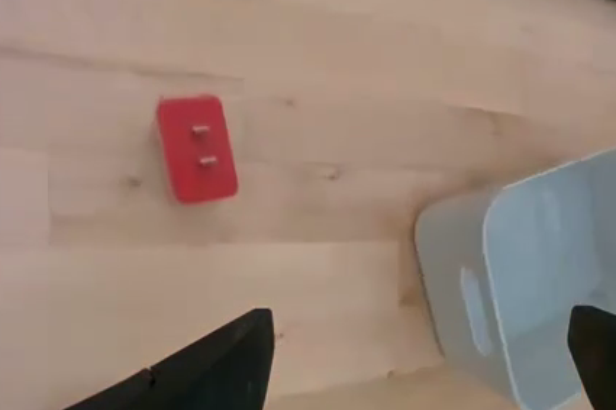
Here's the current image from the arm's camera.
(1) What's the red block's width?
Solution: 2.7 cm
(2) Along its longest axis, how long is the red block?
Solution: 4.3 cm
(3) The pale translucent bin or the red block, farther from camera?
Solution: the pale translucent bin
